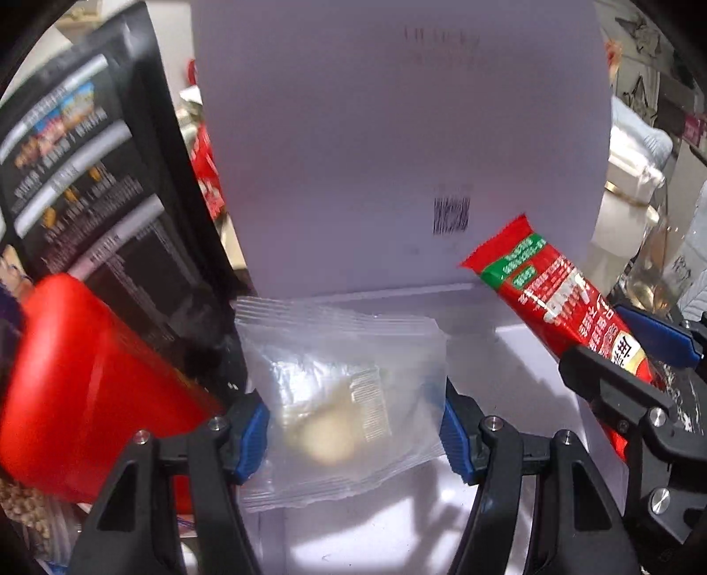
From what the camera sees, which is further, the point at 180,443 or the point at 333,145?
the point at 333,145

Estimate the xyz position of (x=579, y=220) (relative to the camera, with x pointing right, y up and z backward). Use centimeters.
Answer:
(14.0, 4.8, -11.8)

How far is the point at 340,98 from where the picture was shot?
0.089 metres

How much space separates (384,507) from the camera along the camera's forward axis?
12.5 cm

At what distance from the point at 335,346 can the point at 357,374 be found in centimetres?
1.2

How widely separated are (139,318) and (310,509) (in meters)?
0.154

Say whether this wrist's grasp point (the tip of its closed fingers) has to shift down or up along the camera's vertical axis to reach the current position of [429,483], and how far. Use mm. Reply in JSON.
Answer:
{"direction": "down", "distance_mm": 76}

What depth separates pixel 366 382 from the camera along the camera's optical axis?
0.087 metres

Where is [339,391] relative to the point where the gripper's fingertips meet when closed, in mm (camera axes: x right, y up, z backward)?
(-4, 5, 46)

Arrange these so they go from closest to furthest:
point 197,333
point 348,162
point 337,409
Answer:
point 337,409 → point 348,162 → point 197,333

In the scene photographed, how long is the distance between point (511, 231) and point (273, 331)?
0.113m

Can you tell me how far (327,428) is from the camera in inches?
3.25

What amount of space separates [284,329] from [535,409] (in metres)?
0.175

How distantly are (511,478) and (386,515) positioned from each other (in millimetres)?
112

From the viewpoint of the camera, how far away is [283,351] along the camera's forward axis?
82 millimetres

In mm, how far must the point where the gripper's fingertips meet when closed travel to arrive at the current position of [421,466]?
79

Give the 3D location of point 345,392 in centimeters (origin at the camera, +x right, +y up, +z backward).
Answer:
(-0.2, -3.1, -8.5)

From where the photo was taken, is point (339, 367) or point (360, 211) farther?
point (360, 211)

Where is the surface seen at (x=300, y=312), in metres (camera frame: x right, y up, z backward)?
(-0.017, -0.004, -0.087)

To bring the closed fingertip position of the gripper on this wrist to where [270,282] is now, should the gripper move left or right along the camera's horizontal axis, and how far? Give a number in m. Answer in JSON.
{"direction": "left", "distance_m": 0.046}

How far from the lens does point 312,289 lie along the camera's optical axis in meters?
0.154

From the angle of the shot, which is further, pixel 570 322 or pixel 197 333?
pixel 197 333

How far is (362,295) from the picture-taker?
0.156 metres

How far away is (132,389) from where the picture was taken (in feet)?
0.245

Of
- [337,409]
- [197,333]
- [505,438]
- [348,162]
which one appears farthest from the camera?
[197,333]

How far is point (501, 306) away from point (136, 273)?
9.12 inches

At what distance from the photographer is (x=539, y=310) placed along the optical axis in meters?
0.086
